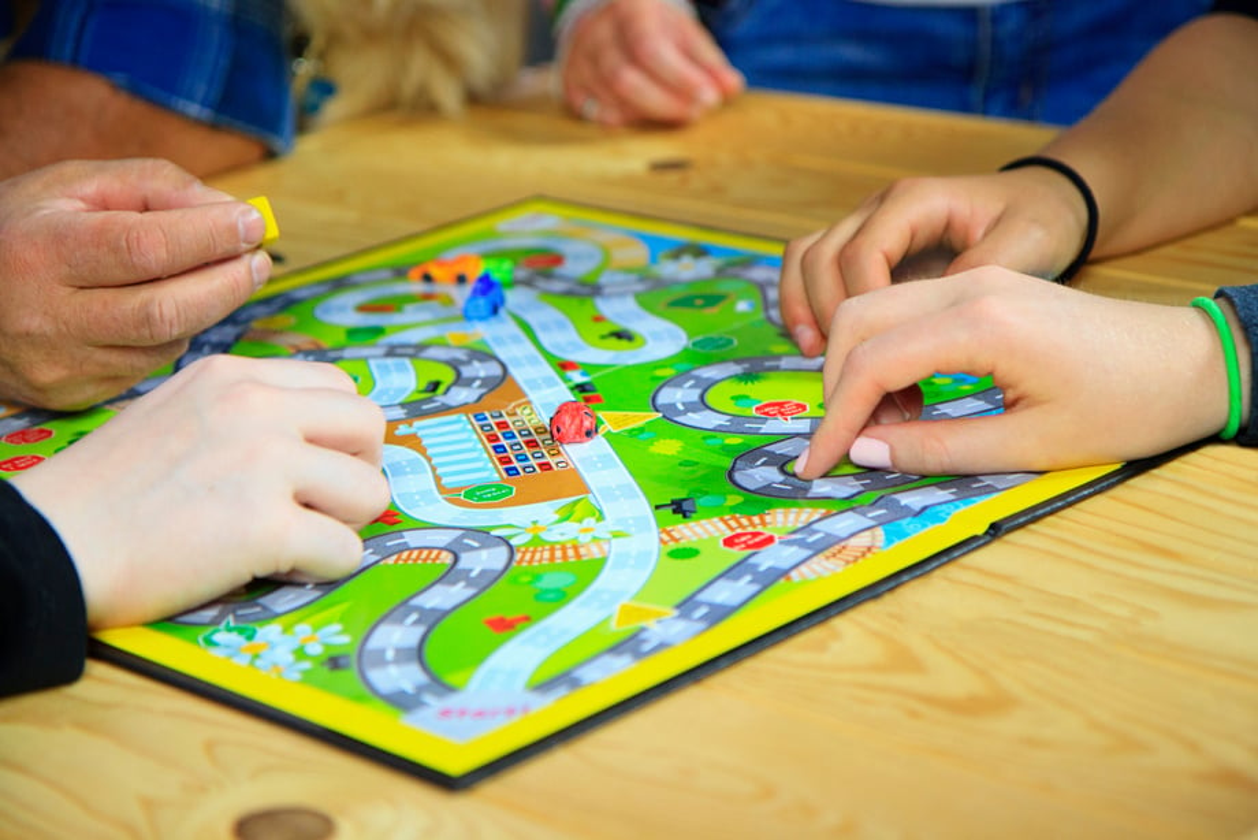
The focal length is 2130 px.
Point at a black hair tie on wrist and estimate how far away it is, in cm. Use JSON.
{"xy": [1086, 203], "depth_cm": 94.5}
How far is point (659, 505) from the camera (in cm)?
75.2
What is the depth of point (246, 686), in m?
0.667
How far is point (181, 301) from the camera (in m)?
0.840
